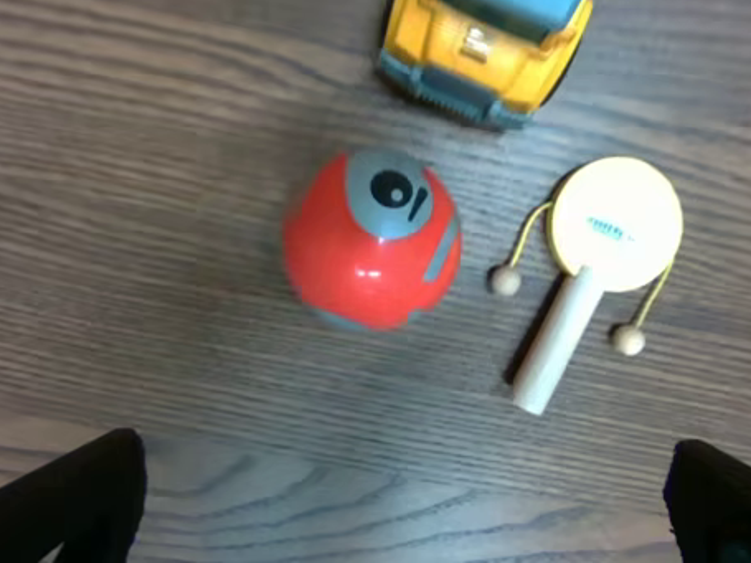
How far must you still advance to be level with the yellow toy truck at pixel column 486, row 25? 0.098 metres
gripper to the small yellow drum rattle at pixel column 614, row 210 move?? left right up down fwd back 0.076 metres to the right, 0.004 metres up, 0.118 metres forward
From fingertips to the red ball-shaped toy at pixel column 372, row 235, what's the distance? 0.068 metres
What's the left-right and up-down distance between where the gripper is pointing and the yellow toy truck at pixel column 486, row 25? 0.022 metres to the right, 0.067 metres up
